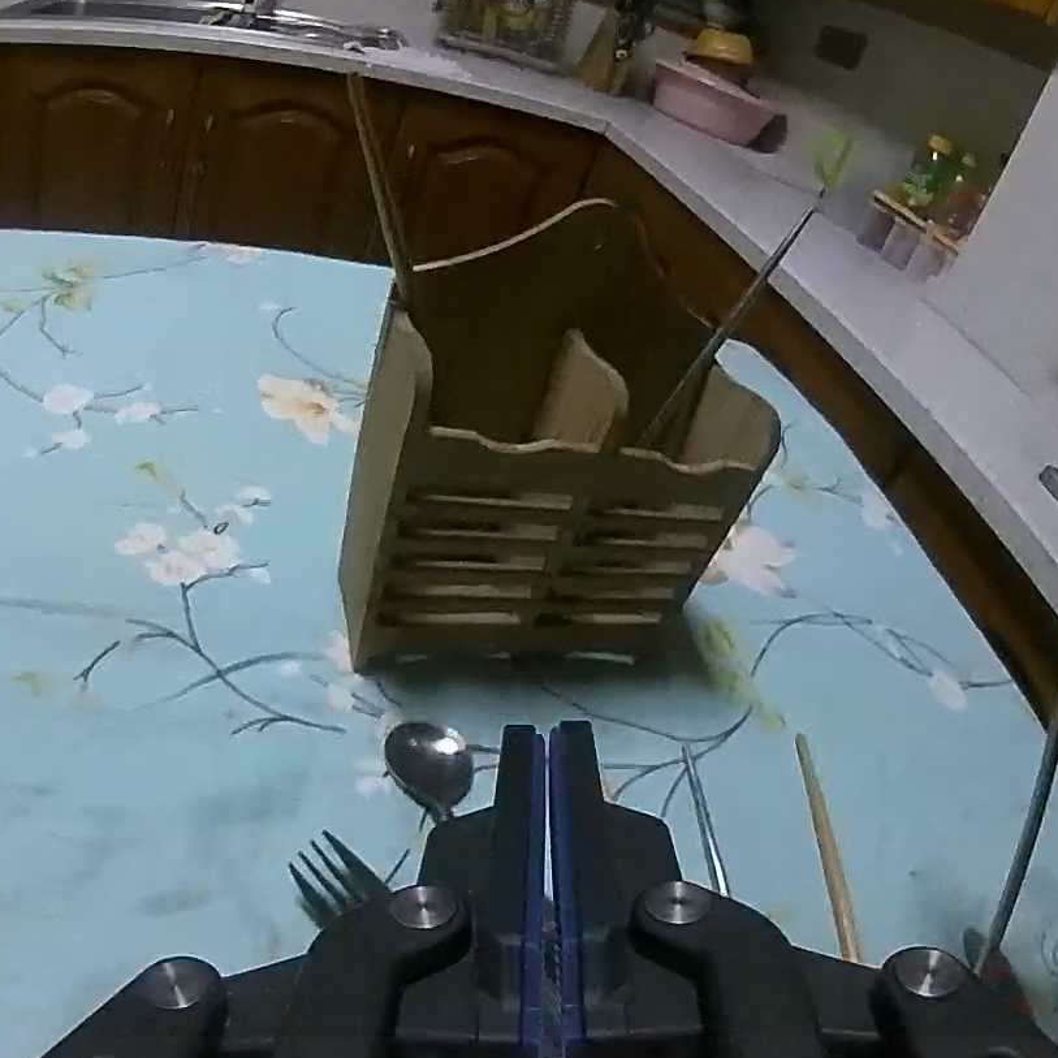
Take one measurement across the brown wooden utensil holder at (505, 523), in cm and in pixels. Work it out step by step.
Real span ~ 17.9 cm
Opposite edges: (545, 223), (567, 650)
Apparent span = sqrt((567 - 545)**2 + (650 - 223)**2) = 428 px
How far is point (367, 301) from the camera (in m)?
0.581
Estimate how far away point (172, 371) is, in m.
0.449
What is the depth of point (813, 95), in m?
1.670
